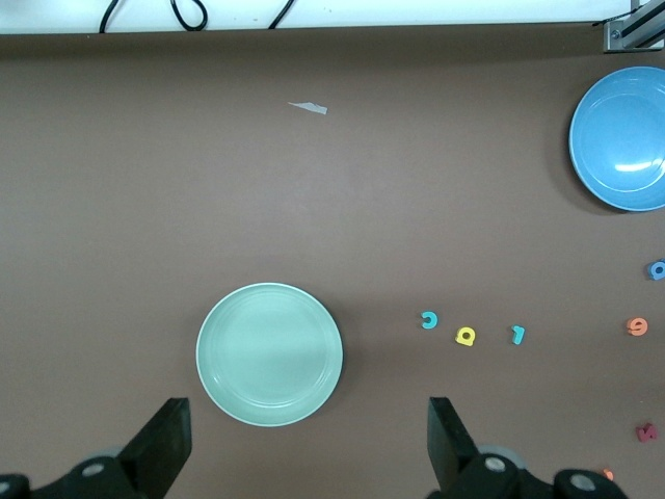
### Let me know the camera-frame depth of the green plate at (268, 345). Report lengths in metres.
Depth: 0.565 metres.

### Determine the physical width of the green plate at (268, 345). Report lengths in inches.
Just about 7.8 inches.

